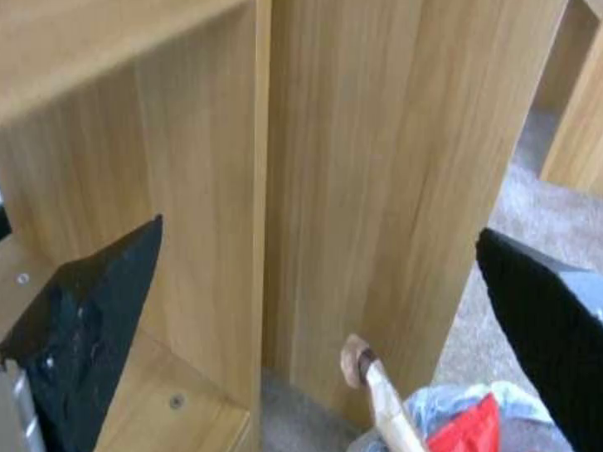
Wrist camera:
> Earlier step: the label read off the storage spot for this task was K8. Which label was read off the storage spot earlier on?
The label read off the storage spot was K8.
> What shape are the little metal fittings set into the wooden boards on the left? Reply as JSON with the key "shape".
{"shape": "round"}
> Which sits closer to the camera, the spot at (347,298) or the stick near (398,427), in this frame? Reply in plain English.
The stick near (398,427), I think.
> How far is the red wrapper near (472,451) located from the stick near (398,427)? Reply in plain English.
Estimated: 5 centimetres.
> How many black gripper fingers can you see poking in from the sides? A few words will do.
Two black fingers
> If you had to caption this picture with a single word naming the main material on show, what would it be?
Wood
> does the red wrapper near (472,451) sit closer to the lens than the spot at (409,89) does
yep
